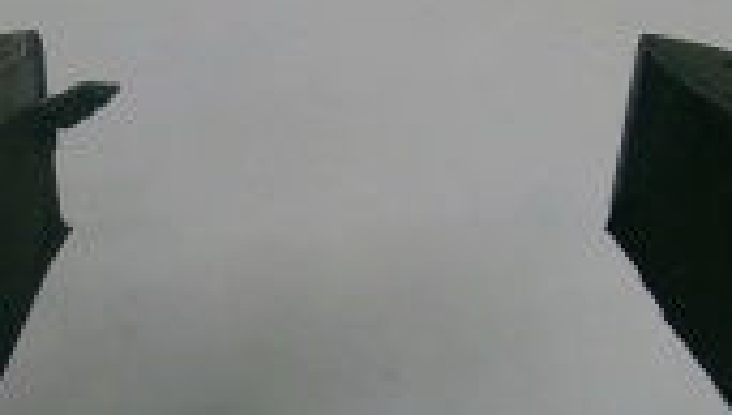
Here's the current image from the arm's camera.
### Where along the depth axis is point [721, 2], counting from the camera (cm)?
about 21.9 centimetres

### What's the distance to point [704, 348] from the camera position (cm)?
about 9.9 centimetres

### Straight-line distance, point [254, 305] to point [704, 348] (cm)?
about 6.4 centimetres

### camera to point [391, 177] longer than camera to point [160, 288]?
yes

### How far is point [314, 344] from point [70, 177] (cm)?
about 4.6 centimetres

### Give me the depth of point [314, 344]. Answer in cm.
about 13.7 centimetres

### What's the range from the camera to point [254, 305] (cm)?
about 13.8 centimetres

